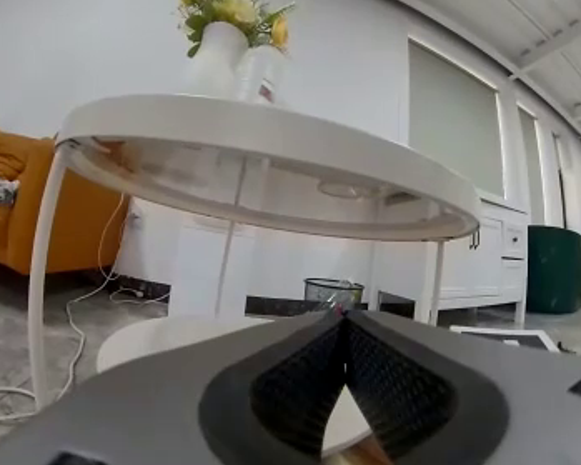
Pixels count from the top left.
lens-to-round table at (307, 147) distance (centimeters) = 12.3
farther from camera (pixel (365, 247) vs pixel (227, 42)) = pixel (365, 247)
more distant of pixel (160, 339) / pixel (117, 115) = pixel (160, 339)
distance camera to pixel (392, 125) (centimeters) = 163.9
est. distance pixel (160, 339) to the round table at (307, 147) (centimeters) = 42.9
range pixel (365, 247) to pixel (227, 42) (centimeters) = 141.7
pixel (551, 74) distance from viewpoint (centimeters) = 178.8
